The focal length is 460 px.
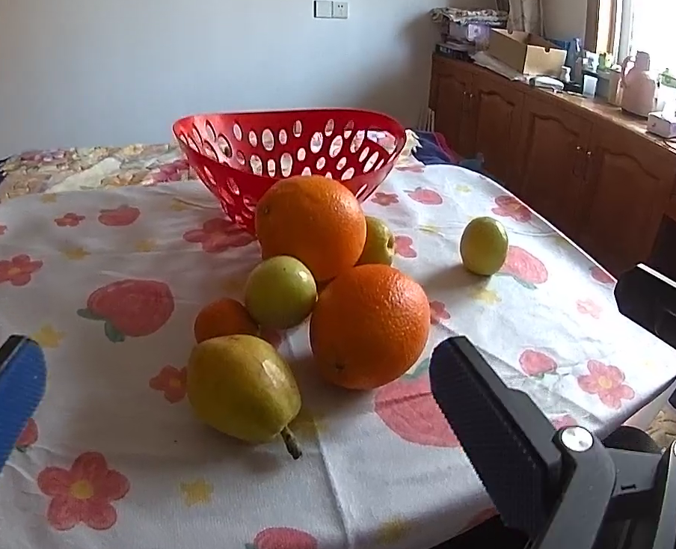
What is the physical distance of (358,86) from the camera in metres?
2.241

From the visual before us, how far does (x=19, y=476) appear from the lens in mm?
205

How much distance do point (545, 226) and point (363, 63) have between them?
6.352 feet

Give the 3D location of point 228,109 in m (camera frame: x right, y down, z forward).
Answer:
(-0.525, -0.808, 2.103)

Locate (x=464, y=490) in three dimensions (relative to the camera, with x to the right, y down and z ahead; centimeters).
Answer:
(8.2, 13.1, 25.0)

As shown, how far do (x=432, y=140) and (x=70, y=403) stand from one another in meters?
1.557

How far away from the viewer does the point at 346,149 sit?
0.550 m

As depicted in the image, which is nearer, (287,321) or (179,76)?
(287,321)

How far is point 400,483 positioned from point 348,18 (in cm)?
223.6

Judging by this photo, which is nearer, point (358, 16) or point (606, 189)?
point (606, 189)

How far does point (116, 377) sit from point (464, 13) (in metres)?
2.228

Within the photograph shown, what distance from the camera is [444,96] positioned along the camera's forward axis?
225.0 centimetres

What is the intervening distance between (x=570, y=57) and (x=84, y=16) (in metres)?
2.213

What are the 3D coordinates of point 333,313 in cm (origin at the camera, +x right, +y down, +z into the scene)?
(-0.3, 2.3, 28.1)

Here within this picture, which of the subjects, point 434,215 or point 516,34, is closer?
point 434,215

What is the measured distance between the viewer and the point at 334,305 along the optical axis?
283mm

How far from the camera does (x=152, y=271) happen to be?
39.9cm

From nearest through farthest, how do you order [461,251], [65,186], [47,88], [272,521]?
[272,521] → [461,251] → [65,186] → [47,88]

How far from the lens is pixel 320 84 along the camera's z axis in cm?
217.6

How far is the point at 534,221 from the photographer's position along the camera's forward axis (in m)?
0.541

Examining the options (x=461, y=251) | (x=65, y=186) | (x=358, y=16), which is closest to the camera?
(x=461, y=251)

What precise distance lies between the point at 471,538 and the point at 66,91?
229.1 centimetres

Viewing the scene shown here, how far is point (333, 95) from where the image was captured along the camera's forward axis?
223.2 centimetres
